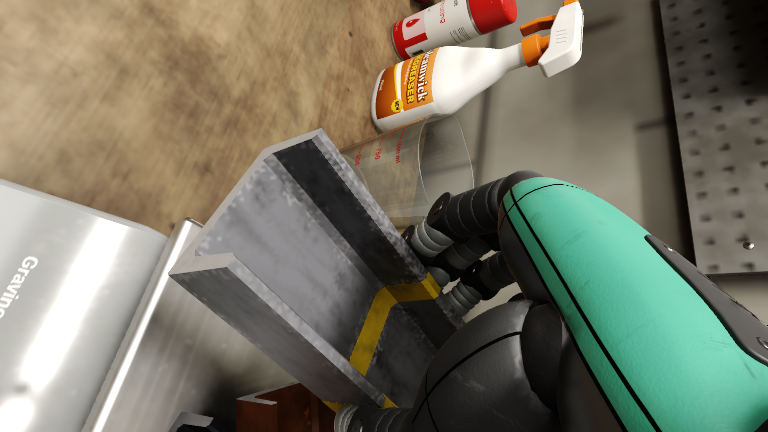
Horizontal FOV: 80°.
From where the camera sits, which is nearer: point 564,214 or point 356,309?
point 564,214

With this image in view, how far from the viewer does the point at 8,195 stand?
0.25m

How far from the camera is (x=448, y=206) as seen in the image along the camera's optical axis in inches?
6.79

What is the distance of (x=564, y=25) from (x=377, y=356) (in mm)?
456

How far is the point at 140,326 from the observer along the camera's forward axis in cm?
24.3

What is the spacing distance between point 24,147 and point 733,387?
375 millimetres

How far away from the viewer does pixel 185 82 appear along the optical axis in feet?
1.32

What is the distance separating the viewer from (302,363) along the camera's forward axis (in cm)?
15.2

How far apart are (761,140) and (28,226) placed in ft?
1.93

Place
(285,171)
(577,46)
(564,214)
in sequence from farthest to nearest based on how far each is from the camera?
(577,46) → (285,171) → (564,214)

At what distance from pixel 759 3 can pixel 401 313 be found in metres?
0.57

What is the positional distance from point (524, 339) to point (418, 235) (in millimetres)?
99

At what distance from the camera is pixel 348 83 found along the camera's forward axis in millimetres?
594

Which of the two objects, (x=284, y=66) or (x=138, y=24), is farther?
(x=284, y=66)

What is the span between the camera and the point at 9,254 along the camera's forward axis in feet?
0.79

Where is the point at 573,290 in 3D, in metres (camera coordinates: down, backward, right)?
(0.015, -0.091, 0.038)

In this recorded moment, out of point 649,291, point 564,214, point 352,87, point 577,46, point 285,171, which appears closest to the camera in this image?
point 649,291

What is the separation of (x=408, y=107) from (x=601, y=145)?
0.24 metres

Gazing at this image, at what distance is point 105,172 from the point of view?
0.34 metres

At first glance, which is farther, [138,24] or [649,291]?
[138,24]

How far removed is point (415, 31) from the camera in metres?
0.67

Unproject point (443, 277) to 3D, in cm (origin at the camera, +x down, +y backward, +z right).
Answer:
(2.8, -20.8, 2.7)

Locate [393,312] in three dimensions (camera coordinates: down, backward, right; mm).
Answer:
(45, -212, 4)
